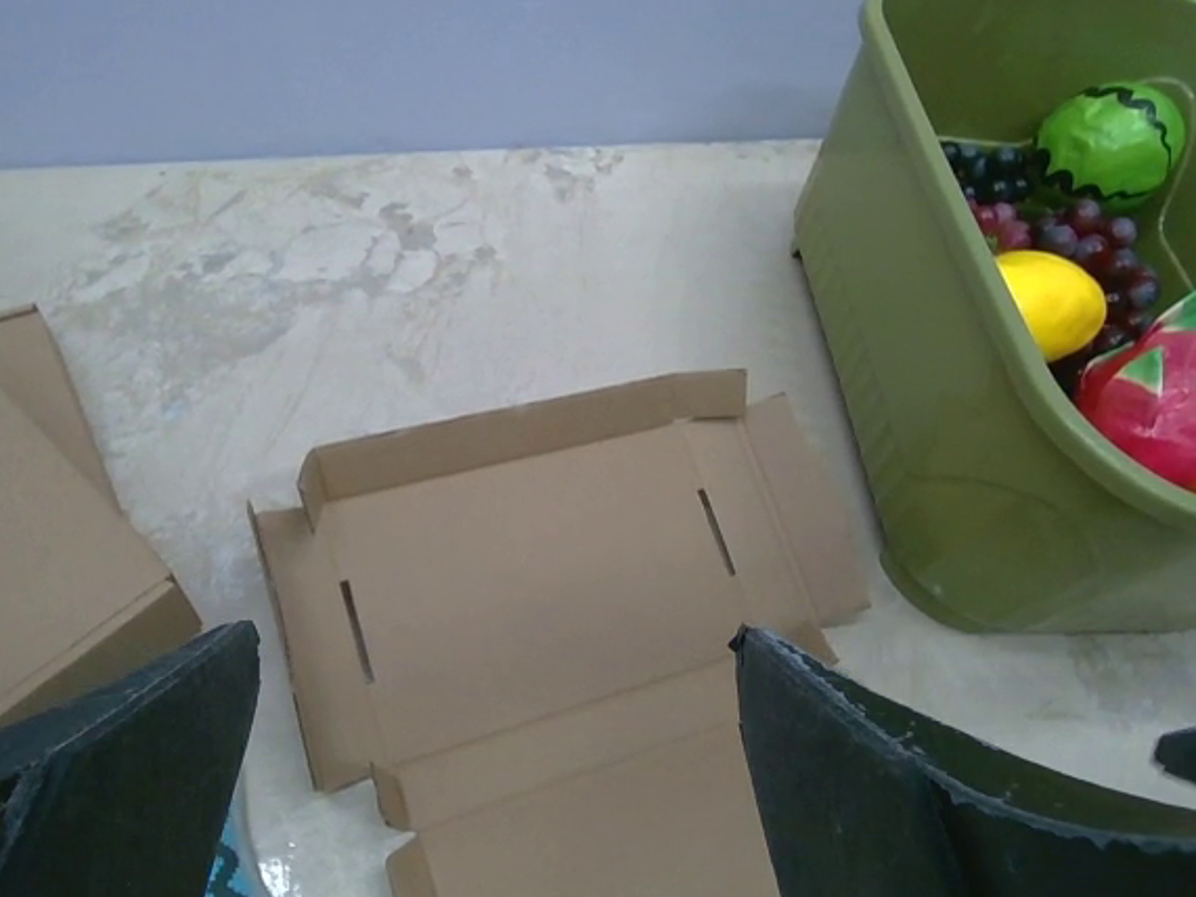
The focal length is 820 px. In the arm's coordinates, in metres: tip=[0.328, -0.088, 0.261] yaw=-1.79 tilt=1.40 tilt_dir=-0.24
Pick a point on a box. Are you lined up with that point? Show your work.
Box: pixel (514, 587)
Spot straight below the gripper: (449, 861)
Error right in the image: about 0.026 m
Error up in the image: about 0.132 m
Image right, in the arm's axes = (cos(yaw), sin(yaw)) = (cos(-1.79), sin(-1.79)) = (-0.217, -0.976)
Image up, in the arm's axes = (-sin(yaw), cos(yaw)) = (0.976, -0.217)
Move = error right * image right + error up * image up = 0.026 * (-0.217, -0.976) + 0.132 * (0.976, -0.217) = (0.123, -0.054) m
Goal = tip + move = (0.328, -0.088) + (0.123, -0.054) = (0.451, -0.142) m
Distance to move = sqrt(0.123^2 + (-0.054)^2) = 0.134 m
Lined up (within 0.02 m)? 0.134 >= 0.02, so no
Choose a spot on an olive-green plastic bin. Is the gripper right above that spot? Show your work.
Olive-green plastic bin: pixel (1021, 522)
Spot straight below the gripper: (449, 861)
Error right in the image: about 0.240 m
Error up in the image: about 0.123 m
Image right, in the arm's axes = (cos(yaw), sin(yaw)) = (cos(-1.79), sin(-1.79)) = (-0.217, -0.976)
Image up, in the arm's axes = (-sin(yaw), cos(yaw)) = (0.976, -0.217)
Move = error right * image right + error up * image up = 0.240 * (-0.217, -0.976) + 0.123 * (0.976, -0.217) = (0.068, -0.261) m
Goal = tip + move = (0.328, -0.088) + (0.068, -0.261) = (0.396, -0.349) m
Distance to move = sqrt(0.068^2 + (-0.261)^2) = 0.270 m
Lined up (within 0.02 m)? 0.270 >= 0.02, so no
